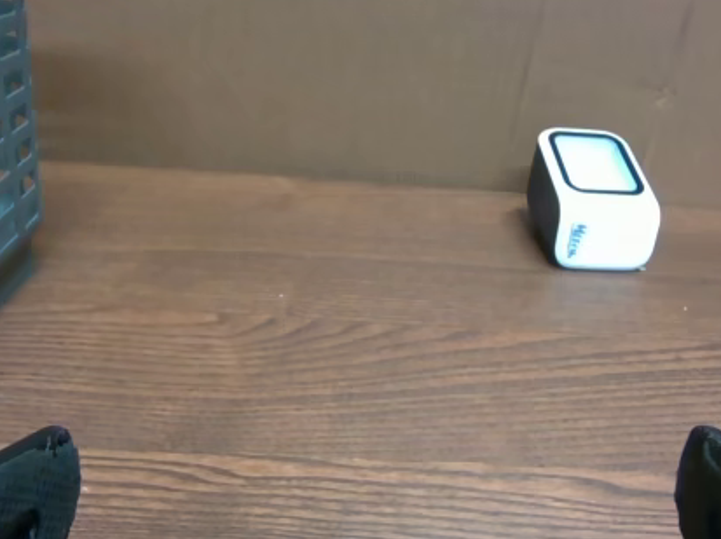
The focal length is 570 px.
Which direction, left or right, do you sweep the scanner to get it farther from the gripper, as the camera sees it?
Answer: right
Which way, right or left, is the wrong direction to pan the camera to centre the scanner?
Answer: left
